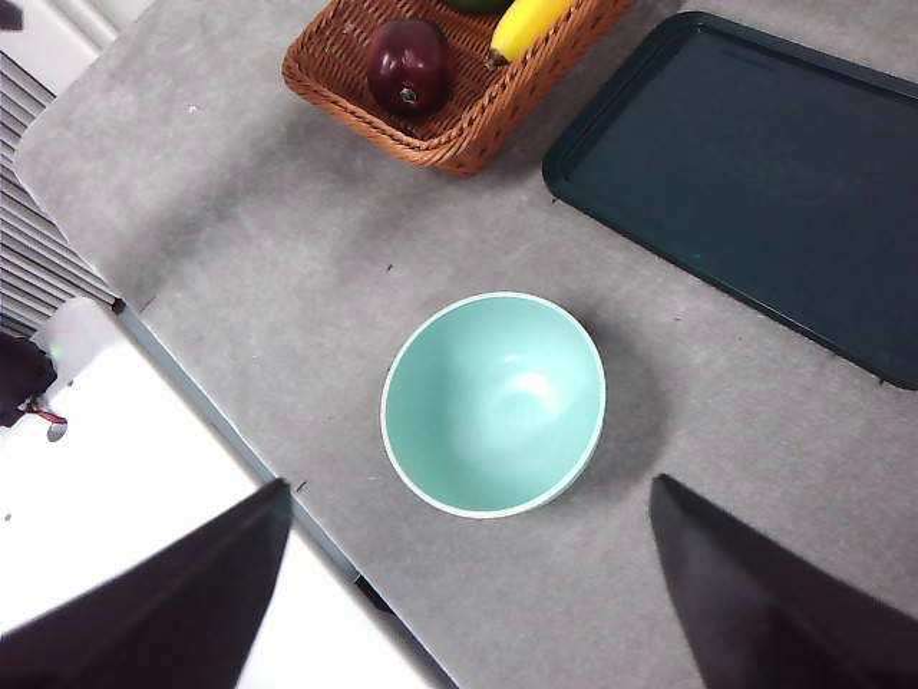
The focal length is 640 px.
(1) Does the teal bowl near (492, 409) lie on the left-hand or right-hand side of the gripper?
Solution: Right.
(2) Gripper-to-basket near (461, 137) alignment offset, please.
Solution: 6 mm to the left, 46 mm up.
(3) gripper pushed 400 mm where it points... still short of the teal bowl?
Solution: No.
